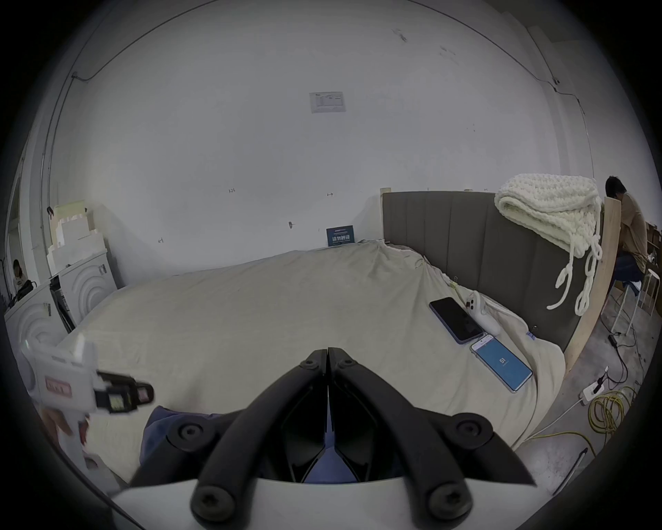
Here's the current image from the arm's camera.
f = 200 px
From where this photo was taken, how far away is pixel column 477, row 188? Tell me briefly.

Maybe 1318 mm.

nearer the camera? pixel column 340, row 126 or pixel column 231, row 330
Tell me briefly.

That would be pixel column 231, row 330.

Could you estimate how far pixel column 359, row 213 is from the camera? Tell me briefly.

I'd estimate 1241 mm.

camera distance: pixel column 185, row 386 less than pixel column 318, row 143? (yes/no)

yes

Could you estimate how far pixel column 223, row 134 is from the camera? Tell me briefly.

927 mm.

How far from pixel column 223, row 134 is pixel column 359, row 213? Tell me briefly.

Straight line: 1031 mm.

